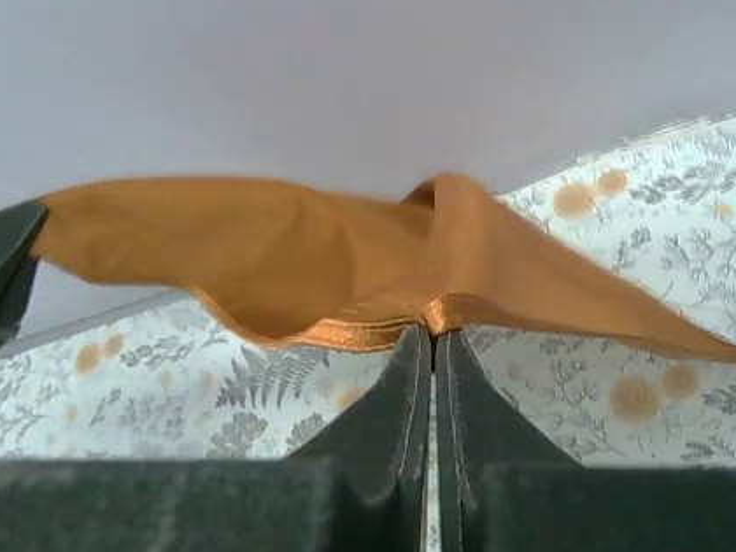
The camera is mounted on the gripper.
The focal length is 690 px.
What is the distance between the camera and the spot at pixel (544, 151), in centimetres?
Answer:
67.1 centimetres.
Work out how far the spot at pixel (624, 423) is from the camera's viewpoint. Use centimetres.
Answer:
Around 55.3 centimetres.
What distance separates the spot at pixel (395, 63) from the camera, in centimetres?
Answer:
The camera is 56.1 centimetres from the spot at pixel (395, 63).
Camera distance of the spot at pixel (342, 23), in centimetres?
Answer:
Maybe 52.2 centimetres.
Tell me: the spot at pixel (104, 97) or the spot at pixel (412, 382), which is nearer the camera?
Answer:
Looks like the spot at pixel (412, 382).
How far back from the lens is the spot at pixel (714, 452), in centimetres?
Answer:
51.3 centimetres, roughly.
